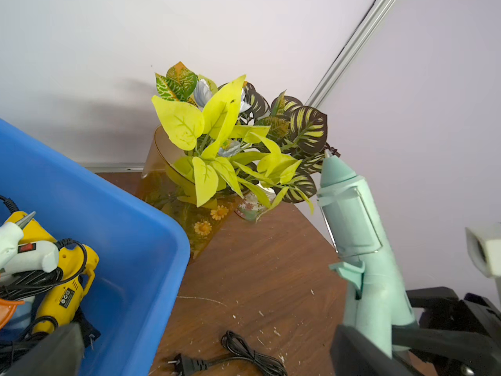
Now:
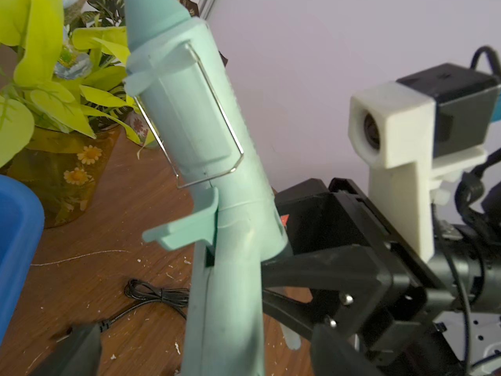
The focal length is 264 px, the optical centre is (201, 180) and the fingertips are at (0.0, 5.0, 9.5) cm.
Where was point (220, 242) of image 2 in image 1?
[365, 290]
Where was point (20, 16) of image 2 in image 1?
[215, 118]
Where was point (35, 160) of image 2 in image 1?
[175, 209]
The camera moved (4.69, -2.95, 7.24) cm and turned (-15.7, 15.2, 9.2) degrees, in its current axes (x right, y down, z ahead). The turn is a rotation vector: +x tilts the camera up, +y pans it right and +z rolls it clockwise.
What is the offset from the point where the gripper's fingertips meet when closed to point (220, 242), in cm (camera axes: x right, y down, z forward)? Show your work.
Match in image 1: (365, 290)
Lens distortion: small, but non-square pixels can throw off triangulation
Depth ≈ 11.6 cm
Right of the camera ≈ 0.9 cm
Down from the camera ≈ 2.5 cm
Offset = (right, down, depth) − fingertips = (0.9, 2.5, 11.6) − (0.0, 5.0, 9.5) = (0.9, -2.5, 2.1) cm
If I closed now, would that point be between the fingertips? no
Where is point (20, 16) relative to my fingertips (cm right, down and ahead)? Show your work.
Match in image 1: (215, 118)
Lens distortion: small
Without the rotation = (215, 118) rotated by (15.7, -15.2, -9.2) degrees = (123, 35)
Disparity in x = 123 − 20 = 103 px
Pixels from centre = 123 − 201 = -78 px
Depth = (focal length × move right − pixels from centre × move ahead) ÷ disparity = (264 × 4.69 − (-78) × 7.24) ÷ 103 = (1238.16 − (-564.72)) ÷ 103 = 1802.88 ÷ 103 = 17.5 cm
Right of the camera ≈ -12.0 cm
Down from the camera ≈ -10.2 cm
Offset = (right, down, depth) − fingertips = (-12.0, -10.2, 17.5) − (0.0, 5.0, 9.5) = (-12.0, -15.2, 8.0) cm
If I closed now, would that point be between the fingertips? no
